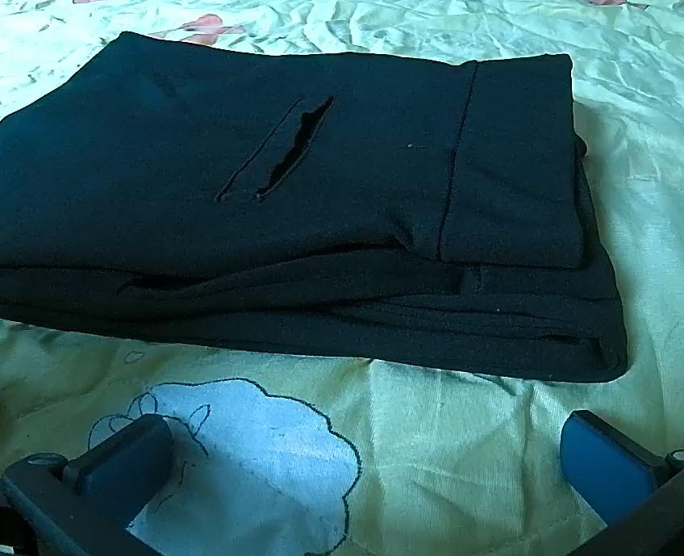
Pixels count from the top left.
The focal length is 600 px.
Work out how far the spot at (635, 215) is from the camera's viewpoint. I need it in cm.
About 21.3 cm from the camera.
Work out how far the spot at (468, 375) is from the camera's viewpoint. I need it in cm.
About 15.9 cm from the camera.
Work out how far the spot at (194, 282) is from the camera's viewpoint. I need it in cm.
About 16.9 cm from the camera.
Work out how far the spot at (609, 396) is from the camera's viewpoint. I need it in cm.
About 15.1 cm from the camera.
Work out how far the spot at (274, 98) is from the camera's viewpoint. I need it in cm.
About 25.6 cm from the camera.
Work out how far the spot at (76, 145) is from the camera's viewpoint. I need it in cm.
About 23.6 cm from the camera.
